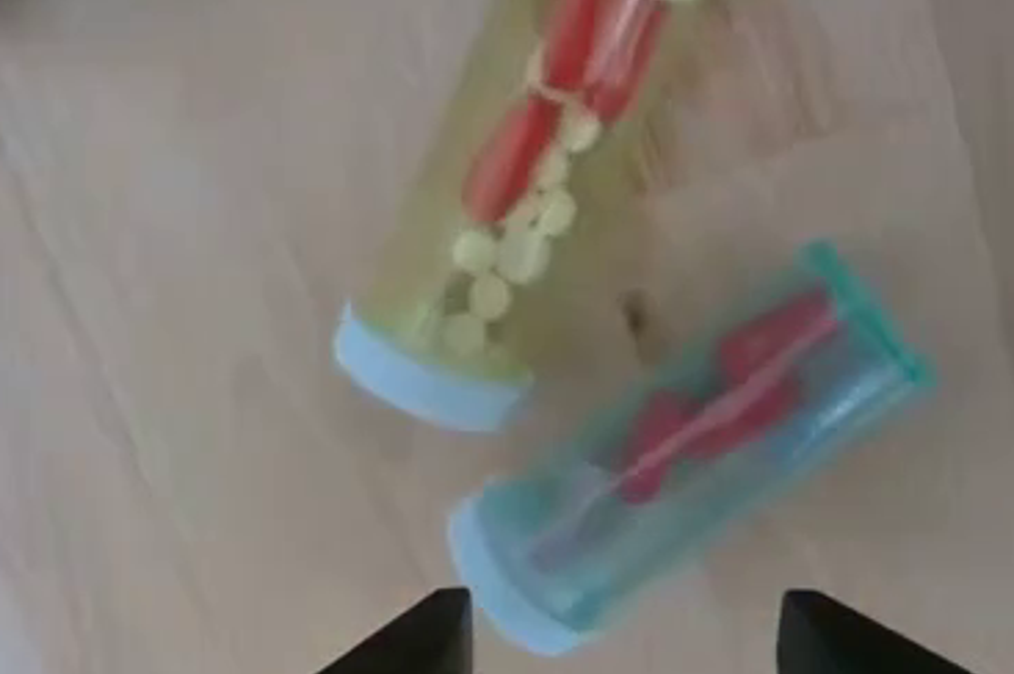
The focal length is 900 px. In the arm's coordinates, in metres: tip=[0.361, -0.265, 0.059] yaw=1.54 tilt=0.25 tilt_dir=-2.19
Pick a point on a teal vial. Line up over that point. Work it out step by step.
Teal vial: pixel (694, 451)
Where the gripper would land: (643, 555)
Gap right in the image ≈ 0.008 m
Gap up in the image ≈ 0.016 m
Image right, in the arm's axes = (cos(yaw), sin(yaw)) = (cos(1.54), sin(1.54)) = (0.031, 1.000)
Image up, in the arm's axes = (-sin(yaw), cos(yaw)) = (-1.000, 0.031)
Move = gap right · image right + gap up · image up = 0.008 · (0.031, 1.000) + 0.016 · (-1.000, 0.031) = (-0.016, 0.008) m
New position = tip + move = (0.361, -0.265) + (-0.016, 0.008) = (0.345, -0.257) m
Length of the move = √((-0.016)² + 0.008²) = 0.018 m
Lined up before the move (within 0.02 m)? 0.018 < 0.02, so yes
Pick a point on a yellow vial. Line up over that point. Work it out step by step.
Yellow vial: pixel (526, 194)
Where the gripper would land: (643, 555)
Gap right in the image ≈ -0.018 m
Gap up in the image ≈ 0.054 m
Image right, in the arm's axes = (cos(yaw), sin(yaw)) = (cos(1.54), sin(1.54)) = (0.031, 1.000)
Image up, in the arm's axes = (-sin(yaw), cos(yaw)) = (-1.000, 0.031)
Move = gap right · image right + gap up · image up = -0.018 · (0.031, 1.000) + 0.054 · (-1.000, 0.031) = (-0.055, -0.016) m
New position = tip + move = (0.361, -0.265) + (-0.055, -0.016) = (0.306, -0.281) m
Length of the move = √((-0.055)² + (-0.016)²) = 0.057 m
Lined up before the move (within 0.02 m)? 0.057 ≥ 0.02, so no
